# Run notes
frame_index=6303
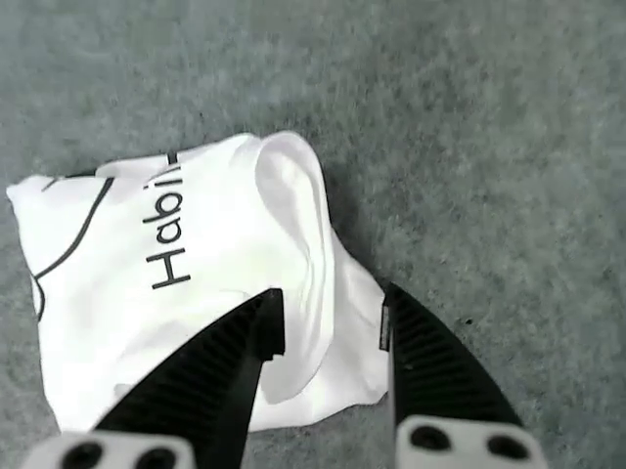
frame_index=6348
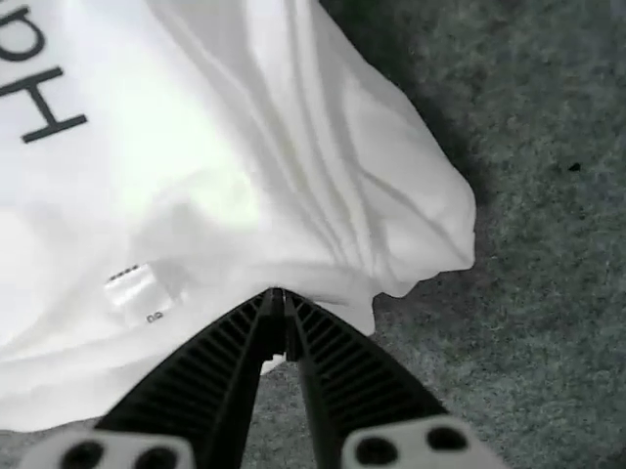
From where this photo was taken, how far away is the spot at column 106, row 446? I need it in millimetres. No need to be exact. 72 mm
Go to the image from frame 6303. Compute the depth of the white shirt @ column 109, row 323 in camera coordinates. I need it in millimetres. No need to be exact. 204 mm
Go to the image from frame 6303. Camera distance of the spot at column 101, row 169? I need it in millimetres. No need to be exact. 229 mm
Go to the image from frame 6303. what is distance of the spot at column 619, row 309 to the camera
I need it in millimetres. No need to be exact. 256 mm
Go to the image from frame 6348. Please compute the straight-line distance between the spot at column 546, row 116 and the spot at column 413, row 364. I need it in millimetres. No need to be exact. 105 mm
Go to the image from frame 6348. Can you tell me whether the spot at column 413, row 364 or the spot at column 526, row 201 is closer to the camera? the spot at column 526, row 201
